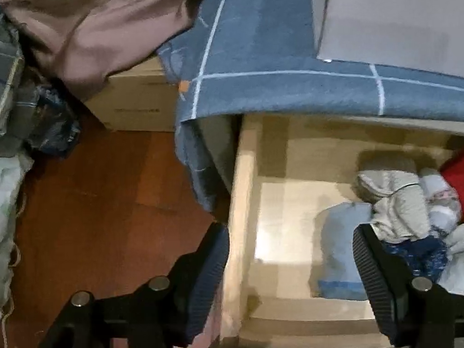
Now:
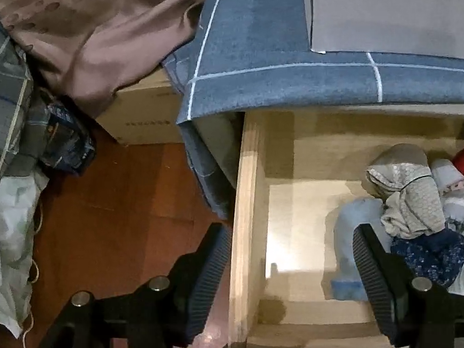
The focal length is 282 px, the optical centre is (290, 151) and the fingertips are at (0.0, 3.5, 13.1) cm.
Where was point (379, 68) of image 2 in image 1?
[382, 82]
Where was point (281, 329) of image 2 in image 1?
[270, 325]
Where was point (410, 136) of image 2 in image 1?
[401, 144]
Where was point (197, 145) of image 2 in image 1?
[196, 142]
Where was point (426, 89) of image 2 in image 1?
[424, 105]
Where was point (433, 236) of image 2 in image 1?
[417, 242]
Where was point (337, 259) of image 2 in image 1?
[324, 258]
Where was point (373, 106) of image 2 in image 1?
[374, 118]
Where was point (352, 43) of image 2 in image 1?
[359, 54]
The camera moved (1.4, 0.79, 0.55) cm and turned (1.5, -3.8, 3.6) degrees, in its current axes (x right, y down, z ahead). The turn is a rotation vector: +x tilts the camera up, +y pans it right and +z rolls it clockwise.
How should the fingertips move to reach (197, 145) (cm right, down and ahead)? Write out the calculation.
Same point in image 1: (196, 142)
Lens distortion: small
With the camera's turn undone = (196, 142) rotated by (-1.5, 3.8, -3.6) degrees = (216, 155)
Parallax in x = 216 - 197 = 19 px
Pixels from centre = 216 - 290 = -74 px
Depth = (focal length × move right - pixels from centre × move ahead) / parallax = (282 × 1.4 - (-74) × 0.55) / 19 = (394.8 - (-40.7)) / 19 = 435.5 / 19 = 22.9 cm
Right of the camera ≈ -7.8 cm
Down from the camera ≈ -0.5 cm
Offset = (right, down, depth) - fingertips = (-7.8, -0.5, 22.9) - (0.0, 3.5, 13.1) = (-7.8, -4.0, 9.8) cm
Would the fingertips close on that exact spot? no
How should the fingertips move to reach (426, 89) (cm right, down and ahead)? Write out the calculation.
Same point in image 1: (424, 105)
Lens distortion: noticeable, but triangulation still works here
With the camera's turn undone = (424, 105) rotated by (-1.5, 3.8, -3.6) degrees = (444, 102)
Parallax in x = 444 - 426 = 18 px
Pixels from centre = 444 - 290 = 154 px
Depth = (focal length × move right - pixels from centre × move ahead) / parallax = (282 × 1.4 - 154 × 0.55) / 18 = (394.8 - 84.7) / 18 = 310.1 / 18 = 17.2 cm
Right of the camera ≈ 9.2 cm
Down from the camera ≈ -4.2 cm
Offset = (right, down, depth) - fingertips = (9.2, -4.2, 17.2) - (0.0, 3.5, 13.1) = (9.2, -7.7, 4.1) cm
Would the fingertips close on that exact spot? no
